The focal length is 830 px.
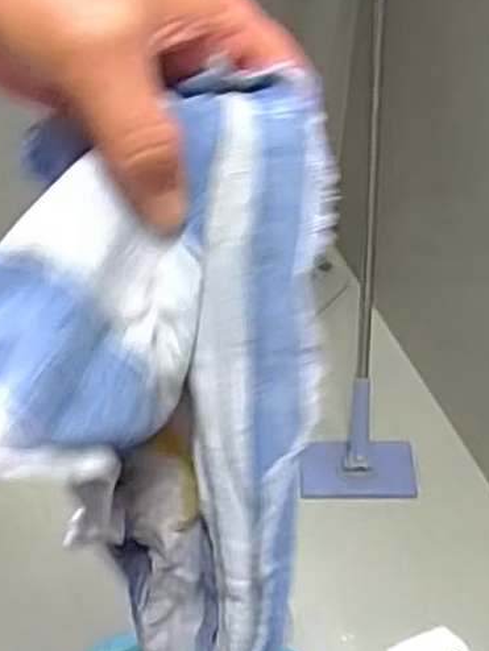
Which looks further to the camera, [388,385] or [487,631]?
[388,385]

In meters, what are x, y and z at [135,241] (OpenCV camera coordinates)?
(-0.035, -0.027, 0.259)

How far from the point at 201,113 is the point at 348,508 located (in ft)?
3.141

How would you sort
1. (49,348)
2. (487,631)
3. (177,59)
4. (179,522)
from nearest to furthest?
(49,348) < (177,59) < (179,522) < (487,631)

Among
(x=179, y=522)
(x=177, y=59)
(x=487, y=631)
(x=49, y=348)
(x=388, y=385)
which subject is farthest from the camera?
(x=388, y=385)

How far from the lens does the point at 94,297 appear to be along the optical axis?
244 millimetres

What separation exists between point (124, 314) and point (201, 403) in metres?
0.052

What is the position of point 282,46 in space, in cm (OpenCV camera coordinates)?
(1.2, -9.2, 27.0)

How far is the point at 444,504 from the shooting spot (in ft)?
3.719

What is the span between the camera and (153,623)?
16.43 inches

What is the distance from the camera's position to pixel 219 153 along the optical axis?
0.842 feet

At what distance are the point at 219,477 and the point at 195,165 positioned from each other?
11.5 centimetres

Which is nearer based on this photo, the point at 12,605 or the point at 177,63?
the point at 177,63

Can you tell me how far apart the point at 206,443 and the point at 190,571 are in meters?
0.114

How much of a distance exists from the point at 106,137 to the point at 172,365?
3.32 inches

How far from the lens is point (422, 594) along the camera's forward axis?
109.3cm

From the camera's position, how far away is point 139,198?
0.818ft

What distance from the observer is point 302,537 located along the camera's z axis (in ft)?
3.715

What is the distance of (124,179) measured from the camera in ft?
0.798

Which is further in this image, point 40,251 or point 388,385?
point 388,385

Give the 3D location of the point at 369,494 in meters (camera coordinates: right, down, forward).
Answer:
(0.167, 0.228, 1.152)

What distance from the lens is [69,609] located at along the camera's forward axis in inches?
47.68

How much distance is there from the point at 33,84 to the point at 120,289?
0.068 meters
